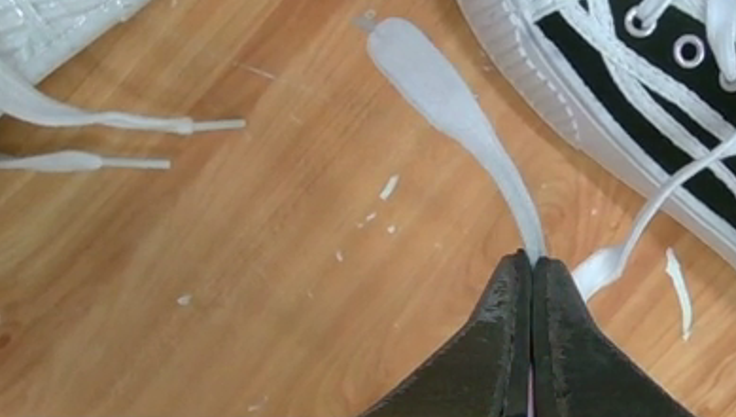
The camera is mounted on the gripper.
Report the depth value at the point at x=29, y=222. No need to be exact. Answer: Around 10 in
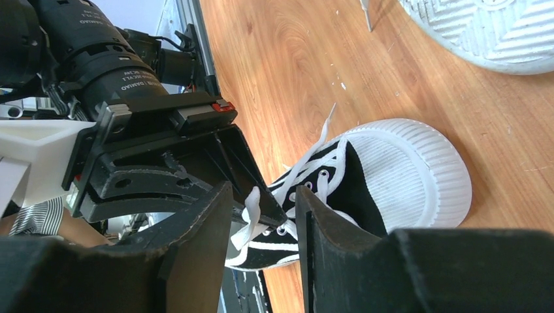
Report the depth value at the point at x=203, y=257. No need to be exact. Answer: Around 3 in
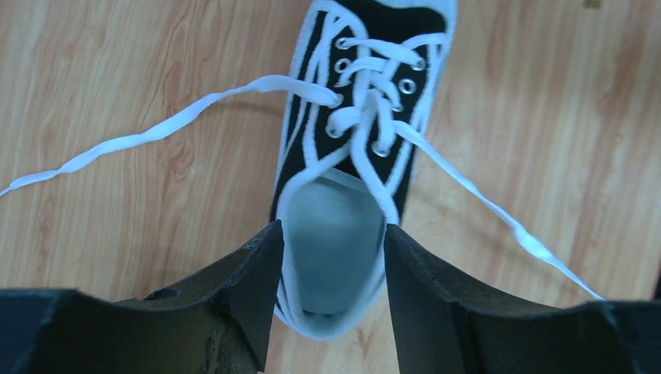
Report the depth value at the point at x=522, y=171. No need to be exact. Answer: Around 10 in
